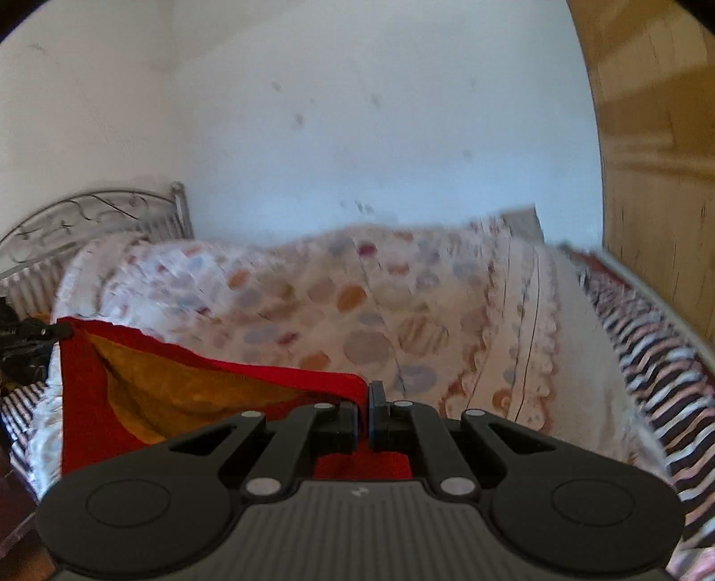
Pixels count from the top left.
Input: Looking at this photo, what's the depth of pixel (458,338)? (in feet) Leave out the unit.
Output: 1.6
Input: what is distance of pixel (184,149) to the camera
(in feet) Leave out the unit.
Output: 5.6
Input: How far away from the viewer does pixel (581,122) sit? (in feet) Leave out the unit.
Output: 3.3
Input: In this image, which is closer: pixel (299,188) or pixel (429,103)?
Output: pixel (429,103)
